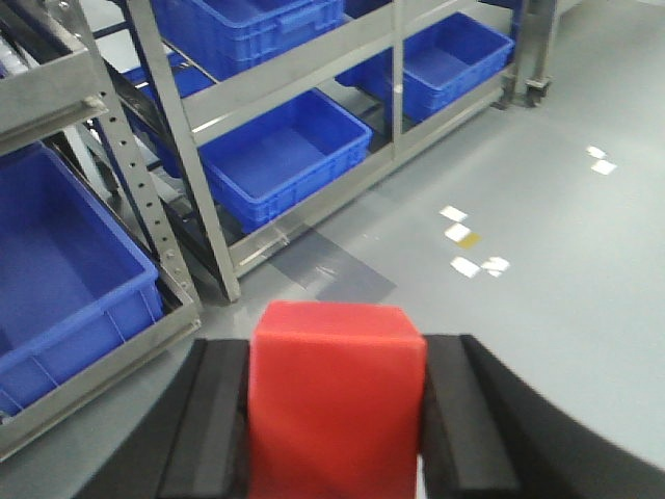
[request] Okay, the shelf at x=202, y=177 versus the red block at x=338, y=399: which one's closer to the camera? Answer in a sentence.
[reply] Of the shelf at x=202, y=177 and the red block at x=338, y=399, nearest the camera position is the red block.
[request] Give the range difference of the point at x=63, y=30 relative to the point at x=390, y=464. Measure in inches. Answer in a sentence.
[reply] The point at x=63, y=30 is farther from the camera than the point at x=390, y=464 by 29.5 in.
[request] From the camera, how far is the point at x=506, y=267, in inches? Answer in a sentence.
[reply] As far as I can tell, the point at x=506, y=267 is 53.7 in from the camera.
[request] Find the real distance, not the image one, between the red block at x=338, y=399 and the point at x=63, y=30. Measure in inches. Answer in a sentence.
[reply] The estimated distance from the point at x=63, y=30 to the red block at x=338, y=399 is 37.2 in.
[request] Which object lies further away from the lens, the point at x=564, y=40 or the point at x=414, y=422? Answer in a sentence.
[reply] For the point at x=564, y=40 versus the point at x=414, y=422, the deeper object is the point at x=564, y=40.
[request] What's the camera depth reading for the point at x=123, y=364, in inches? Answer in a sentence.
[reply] Measured from the camera, the point at x=123, y=364 is 44.4 in away.
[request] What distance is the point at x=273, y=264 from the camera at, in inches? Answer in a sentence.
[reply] The distance from the camera to the point at x=273, y=264 is 58.9 in.
